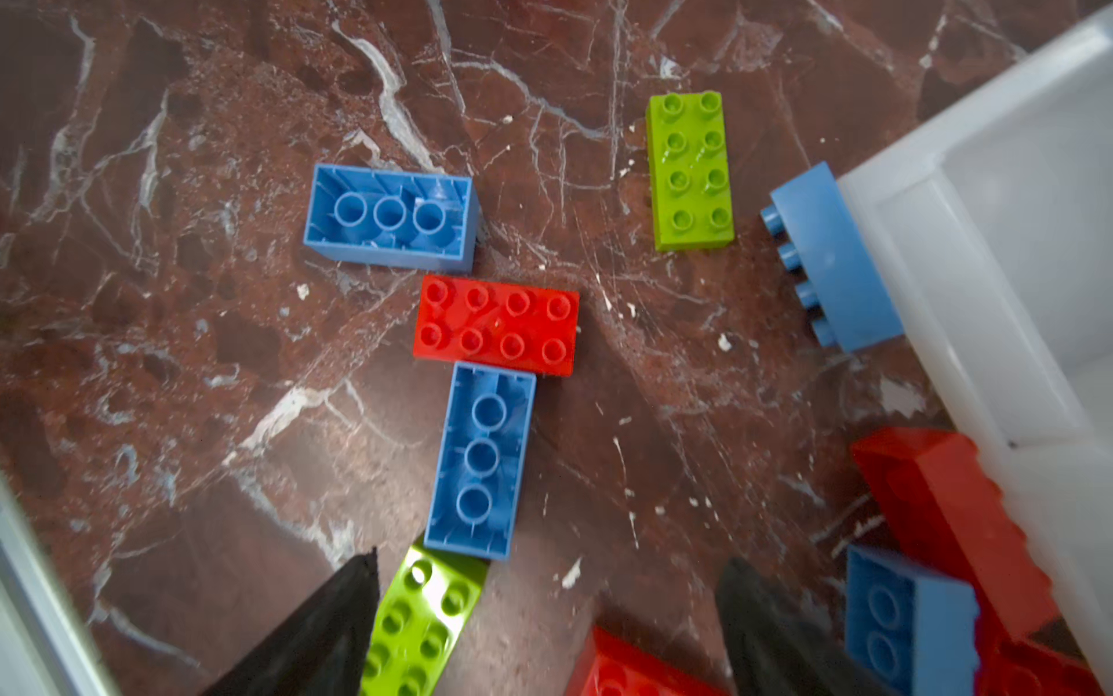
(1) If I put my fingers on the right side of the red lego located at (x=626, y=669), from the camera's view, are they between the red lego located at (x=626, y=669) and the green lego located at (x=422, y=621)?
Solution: No.
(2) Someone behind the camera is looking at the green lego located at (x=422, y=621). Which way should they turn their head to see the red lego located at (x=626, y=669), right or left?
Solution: Right.
